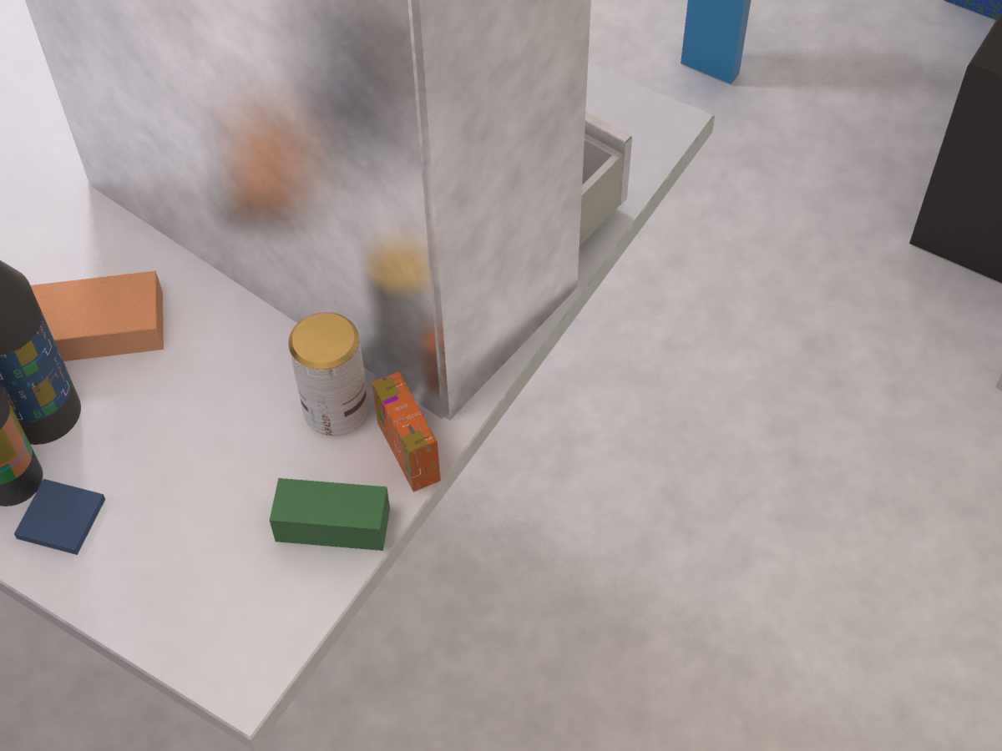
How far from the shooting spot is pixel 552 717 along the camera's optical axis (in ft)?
6.956

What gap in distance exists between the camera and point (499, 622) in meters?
2.205

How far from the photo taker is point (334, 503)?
139.2cm

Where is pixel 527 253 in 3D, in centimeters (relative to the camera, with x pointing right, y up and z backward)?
(2.5, 11.6, -143.3)

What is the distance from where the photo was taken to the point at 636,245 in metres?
2.610

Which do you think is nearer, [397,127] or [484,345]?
[397,127]

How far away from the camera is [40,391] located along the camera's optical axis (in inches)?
55.93

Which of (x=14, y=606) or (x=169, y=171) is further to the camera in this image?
(x=14, y=606)

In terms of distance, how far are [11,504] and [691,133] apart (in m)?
0.839

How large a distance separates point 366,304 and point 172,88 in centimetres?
26.6

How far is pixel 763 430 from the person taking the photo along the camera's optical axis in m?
2.389

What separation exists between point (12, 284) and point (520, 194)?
18.01 inches

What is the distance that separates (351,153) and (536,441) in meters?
1.182

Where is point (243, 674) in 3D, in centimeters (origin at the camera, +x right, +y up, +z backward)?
(-22.9, -26.7, -134.0)

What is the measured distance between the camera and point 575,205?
1.468m

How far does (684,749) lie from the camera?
2091 millimetres

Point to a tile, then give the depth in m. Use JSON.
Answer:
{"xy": [60, 516], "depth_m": 1.423}

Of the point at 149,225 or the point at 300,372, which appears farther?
the point at 149,225

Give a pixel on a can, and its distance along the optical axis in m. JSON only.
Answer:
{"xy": [329, 373], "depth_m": 1.392}
